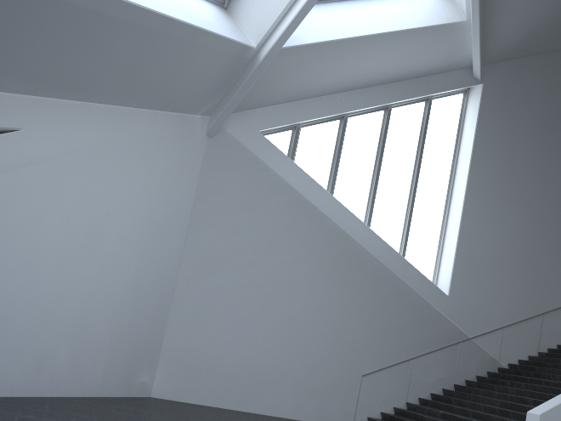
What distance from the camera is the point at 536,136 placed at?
71.3 feet

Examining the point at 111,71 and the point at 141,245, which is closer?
the point at 111,71

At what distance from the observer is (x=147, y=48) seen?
460 inches

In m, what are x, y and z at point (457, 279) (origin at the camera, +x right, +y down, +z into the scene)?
(4.64, 1.81, 19.82)

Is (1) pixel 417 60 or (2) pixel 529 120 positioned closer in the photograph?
(1) pixel 417 60

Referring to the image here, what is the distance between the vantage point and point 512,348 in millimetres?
20751

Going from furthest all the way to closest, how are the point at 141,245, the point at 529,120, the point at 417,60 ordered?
the point at 529,120 > the point at 417,60 > the point at 141,245

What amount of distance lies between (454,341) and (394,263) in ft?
9.34

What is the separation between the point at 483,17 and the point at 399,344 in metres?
8.13

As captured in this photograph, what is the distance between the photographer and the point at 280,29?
14.2 meters

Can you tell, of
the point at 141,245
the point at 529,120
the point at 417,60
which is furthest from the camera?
the point at 529,120

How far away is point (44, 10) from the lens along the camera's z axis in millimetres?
9154

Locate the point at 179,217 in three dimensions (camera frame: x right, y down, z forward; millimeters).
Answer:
(-2061, 141, 15378)

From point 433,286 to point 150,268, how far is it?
8129 mm

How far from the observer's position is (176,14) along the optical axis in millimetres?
11647

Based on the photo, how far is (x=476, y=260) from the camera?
2021 cm

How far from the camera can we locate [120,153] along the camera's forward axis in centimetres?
1275

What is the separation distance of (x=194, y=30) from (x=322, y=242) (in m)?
6.93

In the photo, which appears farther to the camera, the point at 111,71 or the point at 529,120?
the point at 529,120

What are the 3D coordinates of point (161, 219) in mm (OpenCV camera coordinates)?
(-2305, 166, 14599)

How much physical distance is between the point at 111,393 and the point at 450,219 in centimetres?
1065

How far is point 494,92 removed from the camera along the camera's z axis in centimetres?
2091

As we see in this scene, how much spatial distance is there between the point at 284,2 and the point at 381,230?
291 inches
